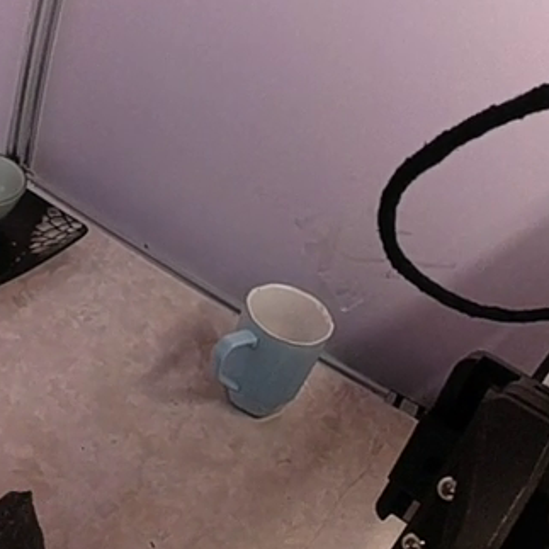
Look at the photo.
What's the overall length of the pale blue ceramic mug?
a. 16.9 in
b. 9.2 in
c. 5.1 in
c.
In this image, is the pale blue ceramic mug narrower than 1 in?
a. No
b. Yes
a.
